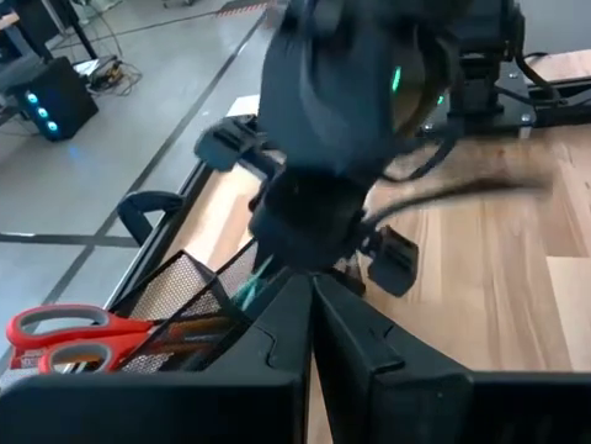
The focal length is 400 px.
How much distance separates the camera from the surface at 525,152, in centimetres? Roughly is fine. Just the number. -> 46
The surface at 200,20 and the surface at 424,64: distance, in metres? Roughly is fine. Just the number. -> 4.83
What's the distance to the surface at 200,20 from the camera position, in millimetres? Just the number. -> 4355
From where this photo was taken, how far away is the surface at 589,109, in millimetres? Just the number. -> 461
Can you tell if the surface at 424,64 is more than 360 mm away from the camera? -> No
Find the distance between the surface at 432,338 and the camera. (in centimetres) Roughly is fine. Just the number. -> 33
